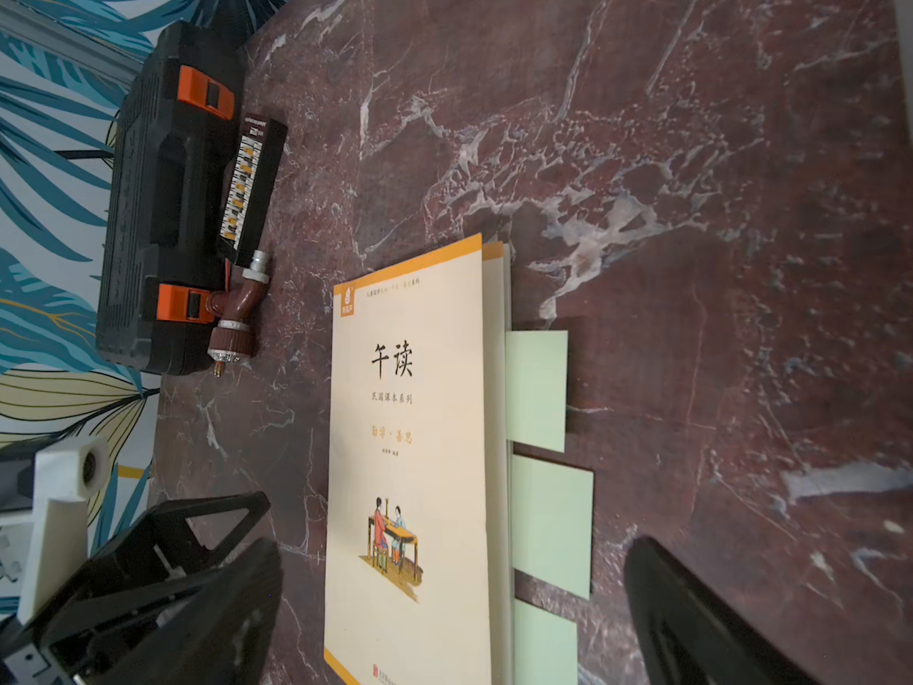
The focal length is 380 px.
**What's the sideways correction so the jaws line up with the brown fitting at pixel (239, 308)?**
0.212 m left

**Is the brown fitting at pixel (239, 308) beyond where the jaws end up after a 0.6 m advance along their pointing direction? Answer yes or no.**
No

